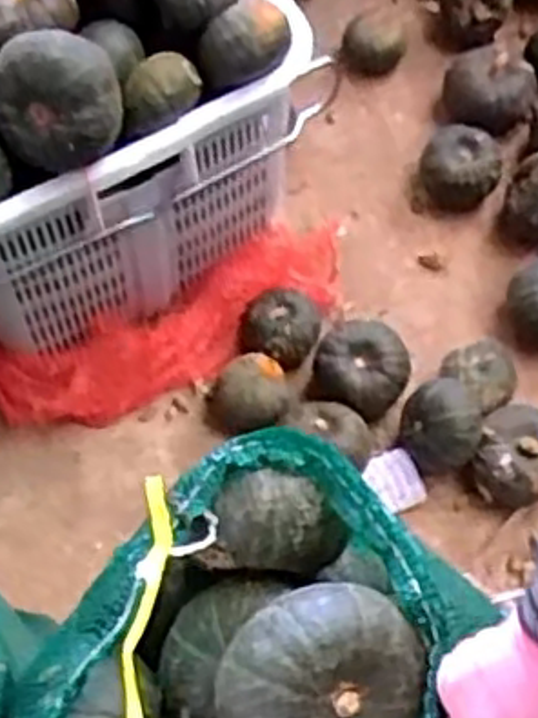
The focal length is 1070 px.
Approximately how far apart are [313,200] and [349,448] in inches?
14.68

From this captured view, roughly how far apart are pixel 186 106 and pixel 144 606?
613 mm

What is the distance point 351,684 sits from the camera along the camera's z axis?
513 millimetres

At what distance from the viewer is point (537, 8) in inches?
60.85

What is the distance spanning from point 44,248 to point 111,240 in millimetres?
88

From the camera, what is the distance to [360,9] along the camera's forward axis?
1584 mm

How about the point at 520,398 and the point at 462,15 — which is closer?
the point at 520,398

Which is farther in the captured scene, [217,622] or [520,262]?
[520,262]

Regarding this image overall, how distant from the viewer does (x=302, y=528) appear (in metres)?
0.580

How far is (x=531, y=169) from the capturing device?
4.441 feet

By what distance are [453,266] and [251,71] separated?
0.435m

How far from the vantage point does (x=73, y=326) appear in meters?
1.225

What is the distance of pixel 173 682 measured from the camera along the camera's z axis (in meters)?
0.584

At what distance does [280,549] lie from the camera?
58.4 cm

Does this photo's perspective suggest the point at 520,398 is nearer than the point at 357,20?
Yes

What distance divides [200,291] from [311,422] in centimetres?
22.0

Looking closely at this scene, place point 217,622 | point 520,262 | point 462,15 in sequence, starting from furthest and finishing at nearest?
point 462,15, point 520,262, point 217,622

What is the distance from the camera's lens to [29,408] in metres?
1.238

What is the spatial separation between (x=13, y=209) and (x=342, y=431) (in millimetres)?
446

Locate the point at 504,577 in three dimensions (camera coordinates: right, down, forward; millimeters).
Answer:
(265, 246, 1195)

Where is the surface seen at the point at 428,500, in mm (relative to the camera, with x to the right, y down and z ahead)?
(185, 165, 1239)

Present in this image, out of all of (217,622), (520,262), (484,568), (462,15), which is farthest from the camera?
(462,15)

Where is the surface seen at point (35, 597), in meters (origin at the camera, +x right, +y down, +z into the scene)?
(-0.253, 0.258, 1.142)
